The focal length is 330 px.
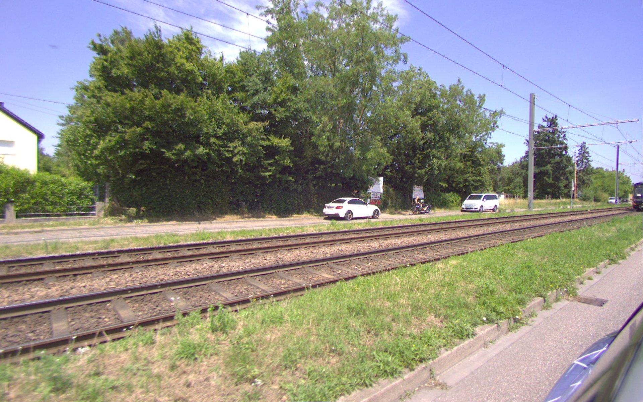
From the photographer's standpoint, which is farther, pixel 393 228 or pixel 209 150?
pixel 209 150

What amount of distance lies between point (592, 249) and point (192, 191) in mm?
17156

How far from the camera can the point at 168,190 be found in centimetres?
1768

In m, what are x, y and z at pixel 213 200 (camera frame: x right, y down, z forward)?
(-6.03, 0.19, 19.33)

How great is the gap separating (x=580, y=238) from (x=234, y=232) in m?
10.7

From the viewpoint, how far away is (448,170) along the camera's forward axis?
3309cm

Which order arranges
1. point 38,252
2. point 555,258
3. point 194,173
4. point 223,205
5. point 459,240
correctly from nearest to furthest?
point 555,258
point 38,252
point 459,240
point 194,173
point 223,205

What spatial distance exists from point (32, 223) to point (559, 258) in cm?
1827

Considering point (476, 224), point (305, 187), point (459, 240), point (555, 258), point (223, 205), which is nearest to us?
point (555, 258)

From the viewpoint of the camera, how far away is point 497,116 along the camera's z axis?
3681 centimetres

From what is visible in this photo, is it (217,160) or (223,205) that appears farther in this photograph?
(223,205)

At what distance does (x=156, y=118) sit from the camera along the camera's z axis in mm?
15080

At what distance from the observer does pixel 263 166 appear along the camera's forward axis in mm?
21131

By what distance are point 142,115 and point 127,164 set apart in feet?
7.89

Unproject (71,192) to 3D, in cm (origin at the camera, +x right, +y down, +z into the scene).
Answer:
(-1128, -19, 1525)

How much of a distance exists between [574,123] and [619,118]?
2.91 metres

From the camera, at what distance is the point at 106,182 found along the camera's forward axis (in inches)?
635

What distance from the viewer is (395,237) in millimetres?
12334

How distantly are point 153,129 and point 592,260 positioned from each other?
17.4m

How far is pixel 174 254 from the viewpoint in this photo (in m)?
8.40

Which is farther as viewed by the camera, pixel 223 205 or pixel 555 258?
pixel 223 205

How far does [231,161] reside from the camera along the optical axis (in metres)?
19.3

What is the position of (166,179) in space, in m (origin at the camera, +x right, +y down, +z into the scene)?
(-7.87, -0.91, 17.39)
